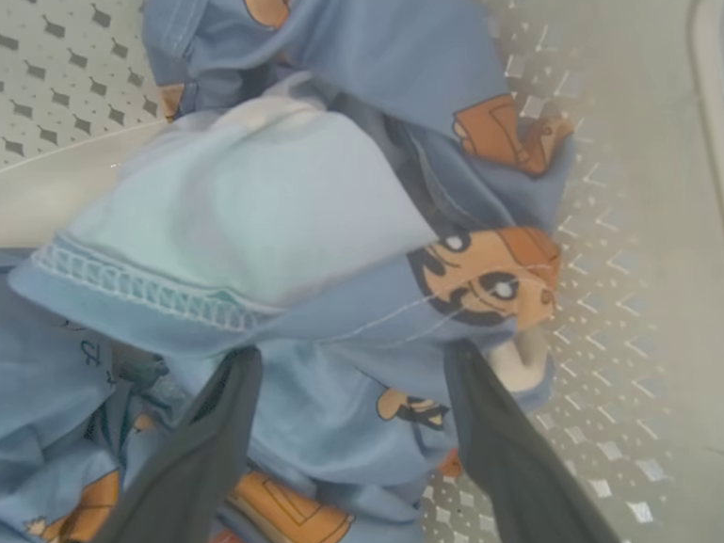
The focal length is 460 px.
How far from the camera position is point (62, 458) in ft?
0.464

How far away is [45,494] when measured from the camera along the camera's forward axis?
133 millimetres

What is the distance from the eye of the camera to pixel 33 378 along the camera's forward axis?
14.3 centimetres

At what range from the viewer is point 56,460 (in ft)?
0.460

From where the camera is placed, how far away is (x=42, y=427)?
14.1 centimetres

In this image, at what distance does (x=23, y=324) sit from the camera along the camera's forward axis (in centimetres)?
15.0

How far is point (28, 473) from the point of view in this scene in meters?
0.134

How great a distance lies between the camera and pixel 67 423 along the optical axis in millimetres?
150
